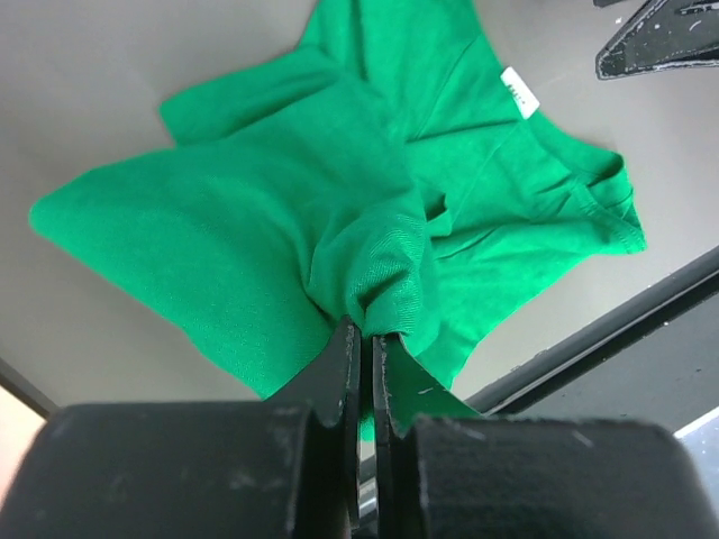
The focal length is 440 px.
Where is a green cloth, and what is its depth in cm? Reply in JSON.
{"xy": [363, 176], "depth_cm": 22.9}
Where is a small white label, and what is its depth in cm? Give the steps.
Position in the image: (528, 103)
Edge pixels: (508, 69), (533, 114)
Apparent span = sqrt((533 - 508)^2 + (114 - 69)^2) = 51 px
Actual span: about 3.1 cm
Distance from the camera = focal length * actual span / apparent span = 440 * 3.1 / 51 = 26.7 cm
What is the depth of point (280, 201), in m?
0.225
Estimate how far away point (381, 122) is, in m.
0.248
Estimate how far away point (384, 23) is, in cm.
23.5
